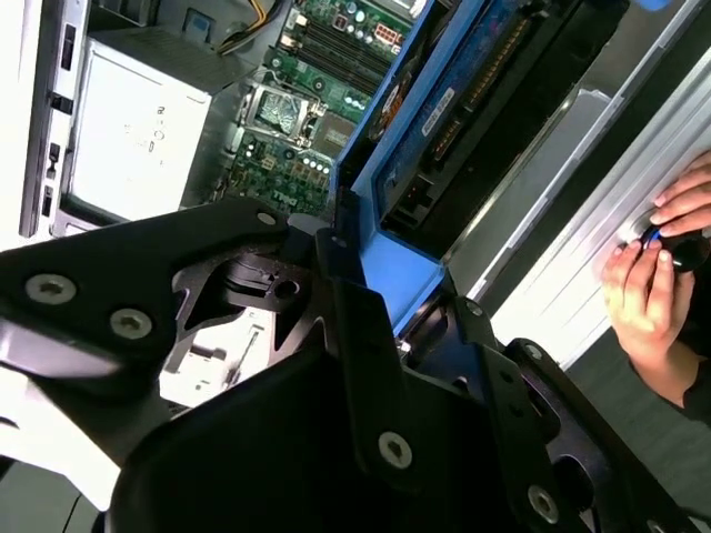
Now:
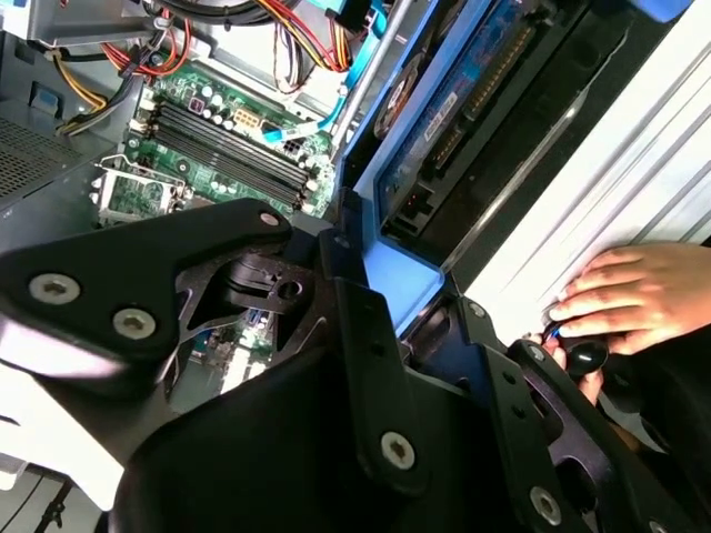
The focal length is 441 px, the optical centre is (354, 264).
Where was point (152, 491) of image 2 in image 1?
on the gripper
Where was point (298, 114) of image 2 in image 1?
hidden
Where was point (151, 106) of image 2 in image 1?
[304, 21]
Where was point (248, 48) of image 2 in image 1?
out of view
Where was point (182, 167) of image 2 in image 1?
[318, 85]
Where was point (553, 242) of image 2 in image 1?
[650, 151]
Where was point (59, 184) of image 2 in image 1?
[233, 88]
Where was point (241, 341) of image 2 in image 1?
hidden
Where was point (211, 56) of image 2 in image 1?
out of view
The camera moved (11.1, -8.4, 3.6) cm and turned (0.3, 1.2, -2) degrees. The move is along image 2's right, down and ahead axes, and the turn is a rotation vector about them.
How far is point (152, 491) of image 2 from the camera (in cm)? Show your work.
Match in image 1: it moves with the camera, so can't triangulate
Depth ≈ 5.2 cm
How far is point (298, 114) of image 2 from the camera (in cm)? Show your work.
Match in image 1: hidden, so can't triangulate
Depth ≈ 36.2 cm
